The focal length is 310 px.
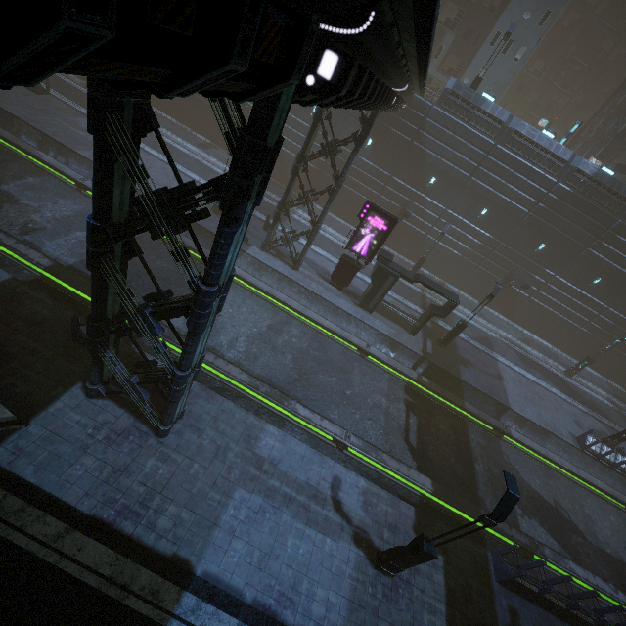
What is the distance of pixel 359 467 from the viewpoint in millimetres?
13891

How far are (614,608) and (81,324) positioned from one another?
74.8ft

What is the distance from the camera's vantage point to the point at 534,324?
3241 centimetres

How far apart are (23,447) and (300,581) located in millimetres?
8713

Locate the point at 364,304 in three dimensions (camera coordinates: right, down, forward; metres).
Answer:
(3.51, -0.57, 21.38)

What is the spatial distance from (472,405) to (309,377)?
11.1m

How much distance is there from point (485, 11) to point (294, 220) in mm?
33664

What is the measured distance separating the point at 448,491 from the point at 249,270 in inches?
636

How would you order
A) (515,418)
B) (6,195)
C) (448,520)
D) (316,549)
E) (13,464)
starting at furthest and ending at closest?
(515,418) → (6,195) → (448,520) → (316,549) → (13,464)

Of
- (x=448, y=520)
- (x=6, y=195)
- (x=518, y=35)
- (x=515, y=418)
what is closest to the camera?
(x=448, y=520)

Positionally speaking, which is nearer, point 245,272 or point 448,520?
point 448,520

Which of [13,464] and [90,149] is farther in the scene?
[90,149]

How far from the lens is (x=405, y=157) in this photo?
27953 millimetres

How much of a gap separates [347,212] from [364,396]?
20839 mm

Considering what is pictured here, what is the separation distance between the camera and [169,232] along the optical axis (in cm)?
598

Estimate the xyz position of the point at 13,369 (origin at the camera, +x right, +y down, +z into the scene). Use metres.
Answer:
(-9.45, 1.77, 9.87)

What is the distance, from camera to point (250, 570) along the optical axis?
889cm

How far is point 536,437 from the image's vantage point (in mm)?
20906

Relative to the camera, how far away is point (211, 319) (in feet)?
25.1

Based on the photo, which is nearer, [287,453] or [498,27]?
[287,453]

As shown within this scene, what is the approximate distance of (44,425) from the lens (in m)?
9.19

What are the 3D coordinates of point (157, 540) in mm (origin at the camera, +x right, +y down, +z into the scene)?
(-4202, 6164, 8484)

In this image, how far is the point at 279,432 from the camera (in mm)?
12289
